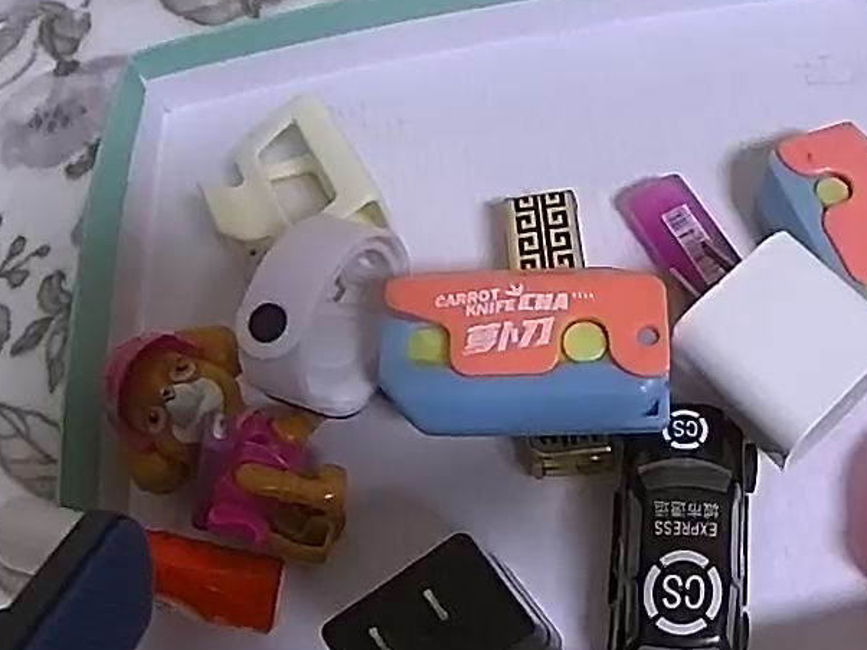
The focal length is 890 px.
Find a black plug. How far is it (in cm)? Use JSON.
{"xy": [441, 634], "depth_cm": 16.2}
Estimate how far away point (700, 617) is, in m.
0.179
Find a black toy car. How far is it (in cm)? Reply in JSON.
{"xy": [679, 570], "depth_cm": 18.5}
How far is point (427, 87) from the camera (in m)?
0.303
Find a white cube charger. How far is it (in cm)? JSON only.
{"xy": [787, 346], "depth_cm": 19.9}
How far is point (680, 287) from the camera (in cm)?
25.3
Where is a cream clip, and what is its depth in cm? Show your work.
Position in the image: (290, 166)
Opposite edges: (215, 228), (356, 153)
Size in pixels = √((356 - 215)² + (228 - 153)²) = 160 px
Actual size ≈ 4.8 cm
Distance from the camera = focal length × actual size / size in pixels = 890 × 4.8 / 160 = 26.7 cm
